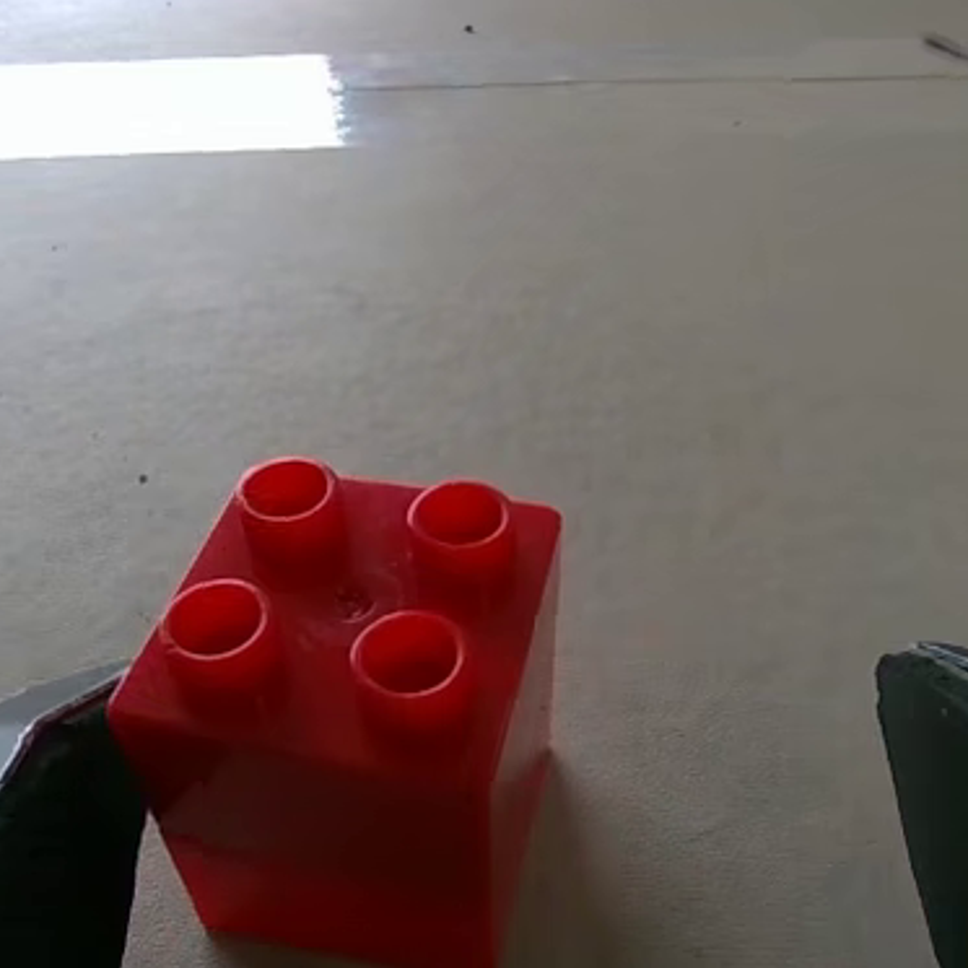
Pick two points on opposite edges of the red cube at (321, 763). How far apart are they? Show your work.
Real size ≈ 4.7 cm
Edges: (281, 940), (386, 482)
Size in pixels = √((386 − 281)² + (940 − 482)²) = 470 px
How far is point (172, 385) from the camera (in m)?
0.174
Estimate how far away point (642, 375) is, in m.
0.171
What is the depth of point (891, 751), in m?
0.093
